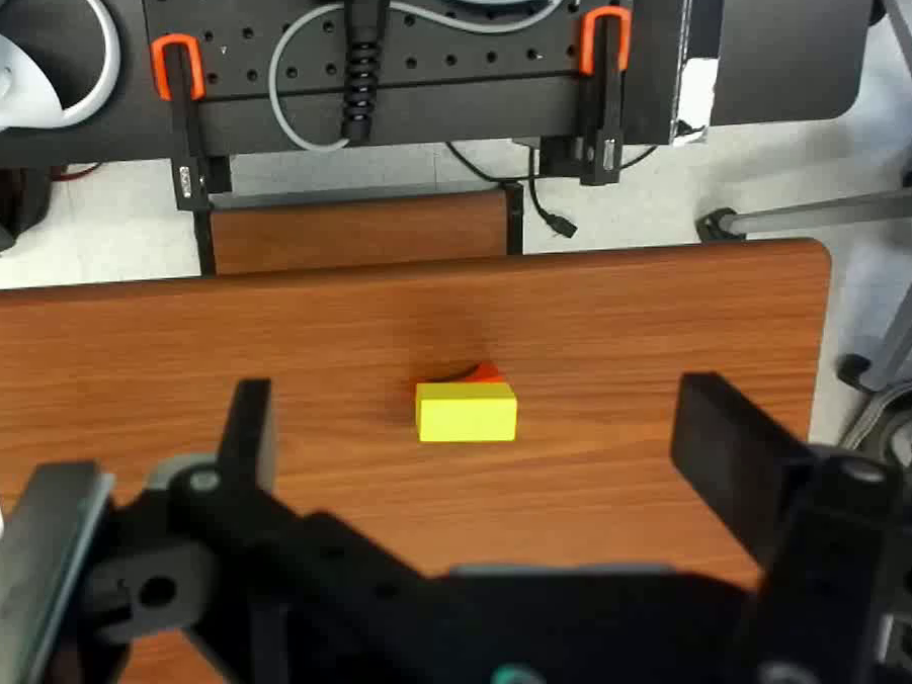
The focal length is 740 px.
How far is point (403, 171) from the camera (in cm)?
125.5
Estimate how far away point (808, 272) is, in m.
0.51
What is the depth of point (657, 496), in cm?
55.7
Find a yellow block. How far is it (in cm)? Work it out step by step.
Position in the image: (467, 412)
Edges: (416, 412), (516, 412)
Span in the image = 516 − 416 = 100 px
Physical span ≈ 6.3 cm
Distance from the camera = focal length × physical span ÷ span in the image = 740 × 6.3 ÷ 100 = 46.6 cm
